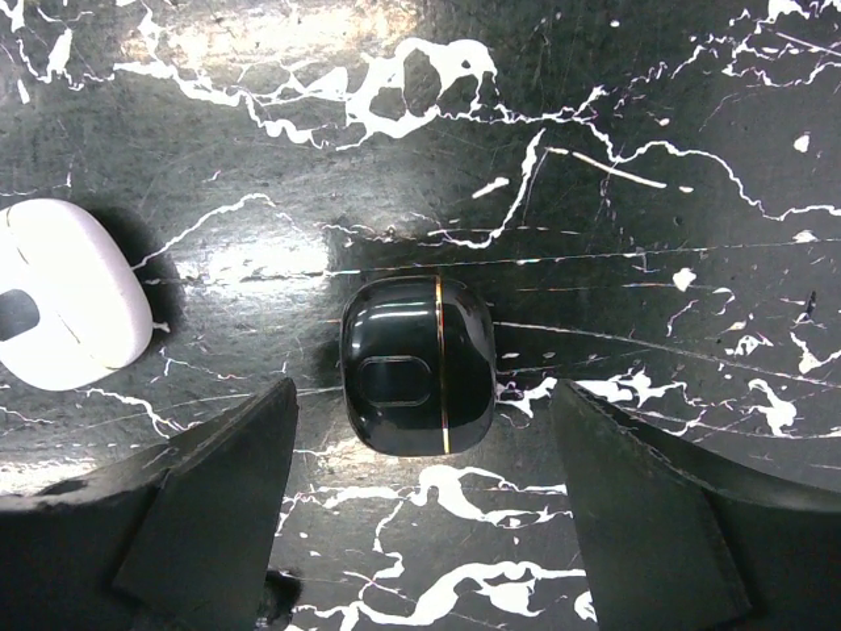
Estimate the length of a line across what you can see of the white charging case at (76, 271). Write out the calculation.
Real span ≈ 5.3 cm
Endpoints: (76, 207), (76, 387)
Span in pixels = 387 - 207 = 180 px
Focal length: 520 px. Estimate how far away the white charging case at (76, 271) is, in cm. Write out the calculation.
Distance = focal length · real span / span in pixels = 520 · 5.3 / 180 = 15.3 cm
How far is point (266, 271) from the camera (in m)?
0.160
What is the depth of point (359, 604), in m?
0.187
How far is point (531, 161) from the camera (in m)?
0.149
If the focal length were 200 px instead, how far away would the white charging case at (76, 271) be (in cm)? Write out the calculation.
Distance = focal length · real span / span in pixels = 200 · 5.3 / 180 = 5.9 cm
